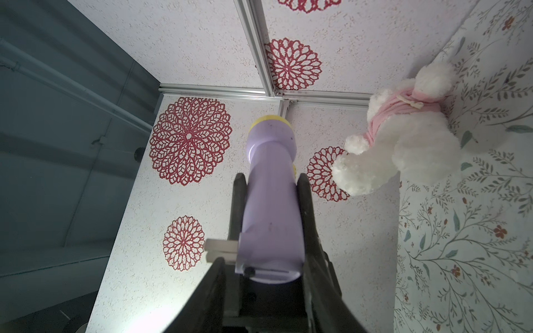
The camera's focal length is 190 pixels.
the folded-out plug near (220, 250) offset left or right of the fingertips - Left: 2.3 centimeters.
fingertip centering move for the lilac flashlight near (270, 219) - Right: 0.3 centimeters, up: 2.3 centimeters.
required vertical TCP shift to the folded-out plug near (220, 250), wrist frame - Up: 0.7 centimeters.
